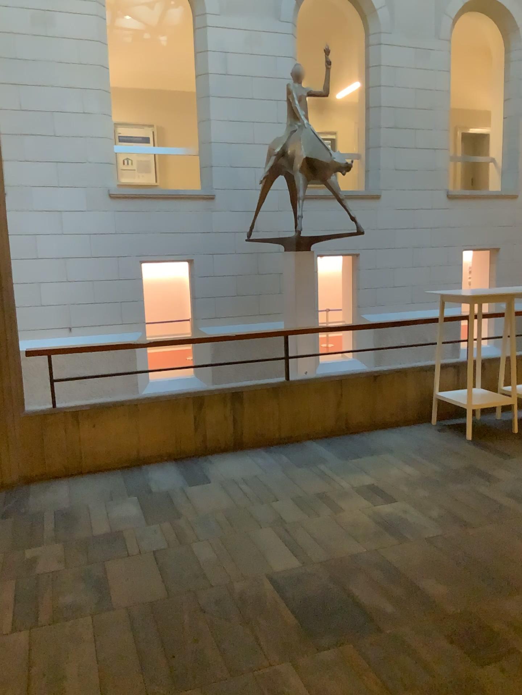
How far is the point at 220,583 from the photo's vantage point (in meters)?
2.72

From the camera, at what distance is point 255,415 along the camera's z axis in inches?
185

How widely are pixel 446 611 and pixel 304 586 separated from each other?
0.62 meters

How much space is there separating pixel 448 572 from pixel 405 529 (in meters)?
0.46

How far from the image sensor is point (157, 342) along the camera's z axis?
4.50 meters

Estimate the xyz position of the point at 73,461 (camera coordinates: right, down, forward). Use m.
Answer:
(-1.36, 0.89, 4.21)

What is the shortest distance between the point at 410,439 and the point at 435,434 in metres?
0.26

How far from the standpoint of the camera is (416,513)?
338cm

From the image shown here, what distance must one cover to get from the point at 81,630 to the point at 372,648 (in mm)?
1193

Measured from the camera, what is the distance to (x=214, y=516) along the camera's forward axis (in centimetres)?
344

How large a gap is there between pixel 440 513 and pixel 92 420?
2487mm

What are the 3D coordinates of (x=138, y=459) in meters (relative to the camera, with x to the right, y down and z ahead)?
(-0.92, 0.91, 4.39)

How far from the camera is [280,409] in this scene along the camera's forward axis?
4773 millimetres

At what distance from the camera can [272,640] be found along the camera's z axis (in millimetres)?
2320

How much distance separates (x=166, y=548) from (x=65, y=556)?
20.4 inches

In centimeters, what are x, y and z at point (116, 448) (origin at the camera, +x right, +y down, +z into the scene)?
(-107, 81, 432)

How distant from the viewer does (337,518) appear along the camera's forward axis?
11.0ft

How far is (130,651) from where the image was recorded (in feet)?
7.47
